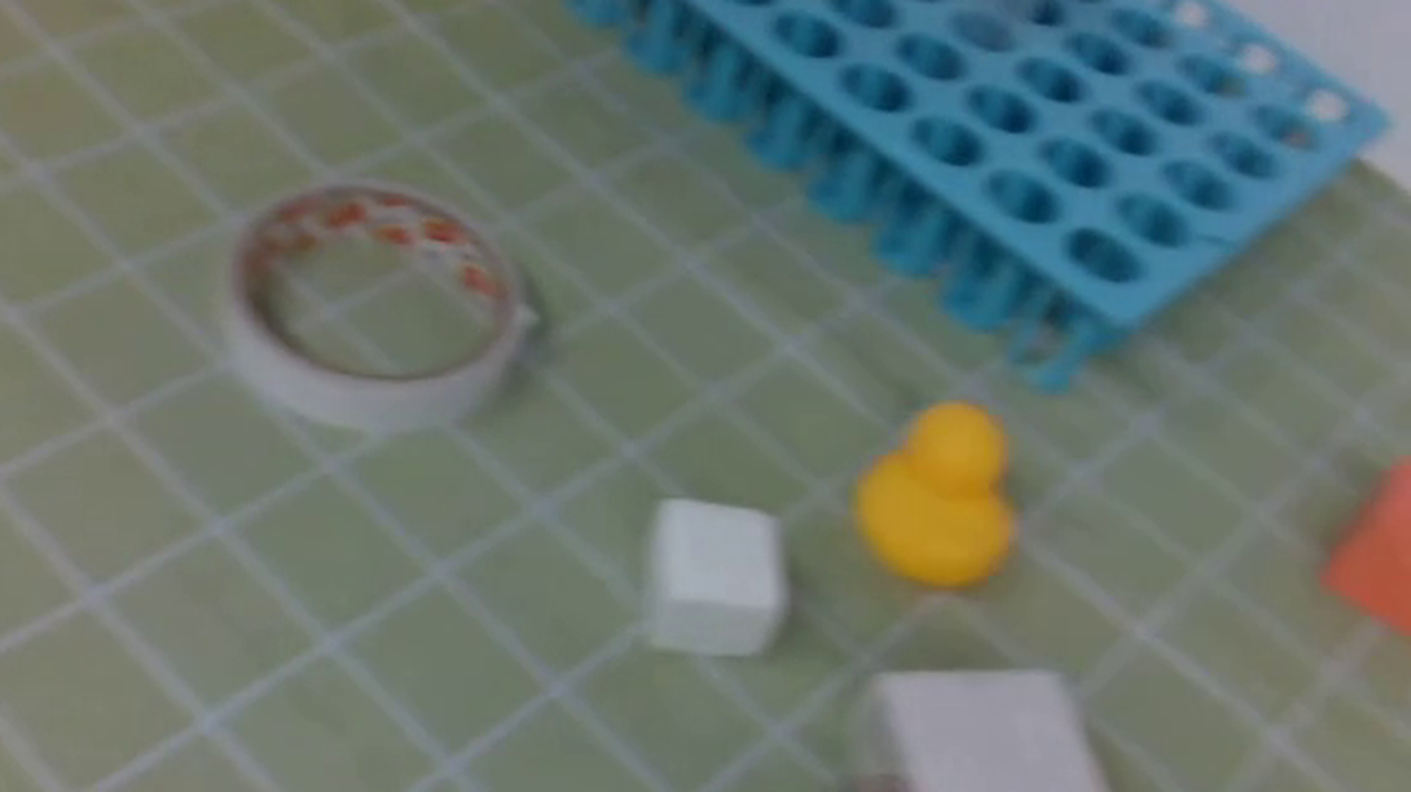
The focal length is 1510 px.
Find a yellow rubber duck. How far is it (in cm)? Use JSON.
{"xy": [934, 509], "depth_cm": 46.8}
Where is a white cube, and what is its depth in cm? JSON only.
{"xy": [715, 584], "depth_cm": 42.7}
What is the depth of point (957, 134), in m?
0.538
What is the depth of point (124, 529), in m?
0.431
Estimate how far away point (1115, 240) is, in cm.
52.1
